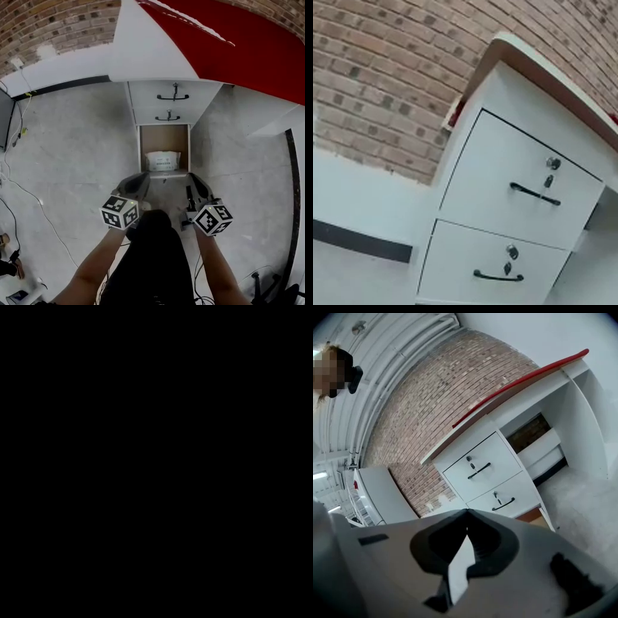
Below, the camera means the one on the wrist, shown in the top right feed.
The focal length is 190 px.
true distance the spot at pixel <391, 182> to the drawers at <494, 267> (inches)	25
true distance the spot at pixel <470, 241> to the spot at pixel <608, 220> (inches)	32
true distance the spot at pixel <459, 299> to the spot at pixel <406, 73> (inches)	32
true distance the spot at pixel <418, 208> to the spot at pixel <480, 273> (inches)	23
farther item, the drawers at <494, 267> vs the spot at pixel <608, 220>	spot at pixel <608, 220>
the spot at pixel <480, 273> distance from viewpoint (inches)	13
